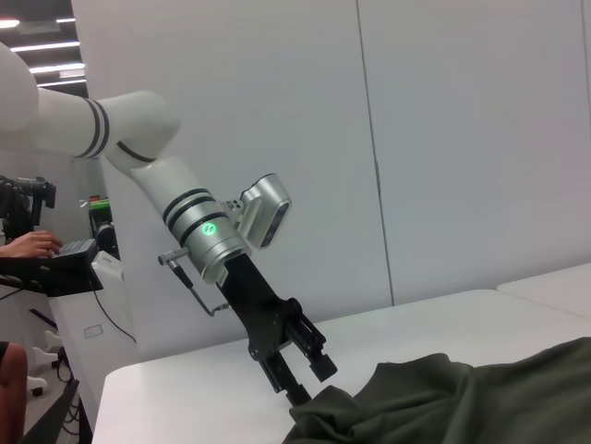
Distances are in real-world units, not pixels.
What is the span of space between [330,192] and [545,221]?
0.389 metres

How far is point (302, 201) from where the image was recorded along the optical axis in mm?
857

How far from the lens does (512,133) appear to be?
3.070ft

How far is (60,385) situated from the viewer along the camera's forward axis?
2.951 m

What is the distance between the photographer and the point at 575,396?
1.577 feet

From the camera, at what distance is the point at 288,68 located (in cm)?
82.7

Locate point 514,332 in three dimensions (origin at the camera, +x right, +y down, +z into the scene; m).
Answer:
(0.265, 0.134, 0.699)

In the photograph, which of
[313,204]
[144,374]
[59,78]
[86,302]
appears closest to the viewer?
[144,374]

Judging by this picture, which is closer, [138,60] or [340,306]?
[138,60]

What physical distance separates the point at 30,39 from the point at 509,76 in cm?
548.9

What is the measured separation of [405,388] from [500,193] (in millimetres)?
511

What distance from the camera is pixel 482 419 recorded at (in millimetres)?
450

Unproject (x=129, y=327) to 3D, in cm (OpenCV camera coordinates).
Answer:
(-51.0, 30.7, 167.5)

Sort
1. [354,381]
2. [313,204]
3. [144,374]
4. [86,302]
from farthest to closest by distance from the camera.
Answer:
[86,302] > [313,204] > [144,374] > [354,381]

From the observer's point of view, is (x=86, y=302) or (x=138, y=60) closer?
(x=138, y=60)

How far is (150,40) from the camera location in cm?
77.6

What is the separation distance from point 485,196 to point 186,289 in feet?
1.662

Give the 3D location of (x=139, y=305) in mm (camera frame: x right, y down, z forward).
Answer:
(-234, 117, 815)

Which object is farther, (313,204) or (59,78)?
(59,78)

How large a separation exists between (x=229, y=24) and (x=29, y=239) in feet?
3.533

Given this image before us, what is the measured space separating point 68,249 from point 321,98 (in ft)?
3.893

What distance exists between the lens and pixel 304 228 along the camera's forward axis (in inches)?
33.93

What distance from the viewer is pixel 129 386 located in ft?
2.329
